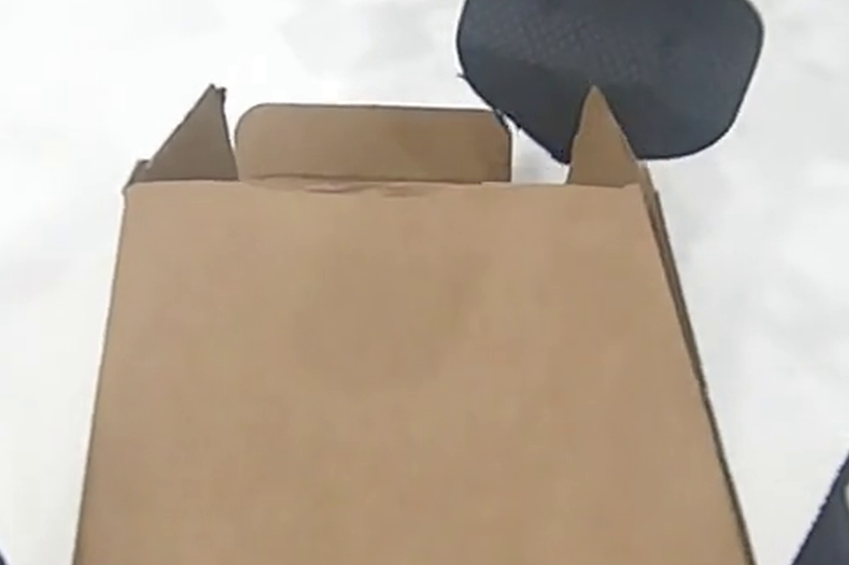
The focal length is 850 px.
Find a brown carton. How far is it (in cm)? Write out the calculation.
Pixel: (413, 512)
Edges: (91, 449), (721, 458)
Apparent size = √((721 − 91)² + (458 − 449)²) = 630 px
Physical size ≈ 7.5 cm
Distance = focal length × physical size ÷ apparent size = 850 × 7.5 ÷ 630 = 10.1 cm
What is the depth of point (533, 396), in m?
0.11
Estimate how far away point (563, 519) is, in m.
0.10
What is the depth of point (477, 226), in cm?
12.1
